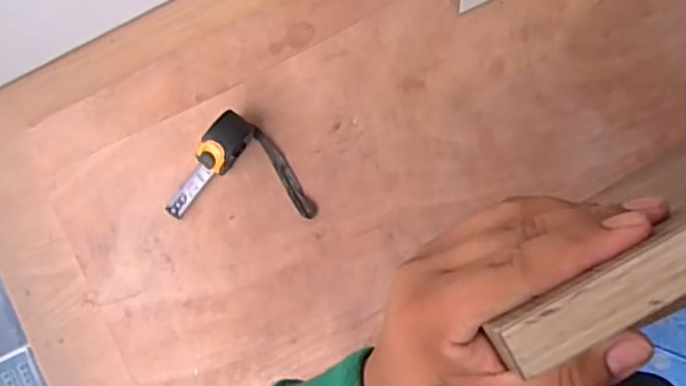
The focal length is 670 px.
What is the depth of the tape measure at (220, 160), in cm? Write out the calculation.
Opposite edges: (165, 207), (318, 207)
True size ≈ 15.1 cm
Apparent size = 318 - 165 = 153 px
Distance from the camera = focal length · true size / apparent size = 670 · 15.1 / 153 = 66.1 cm
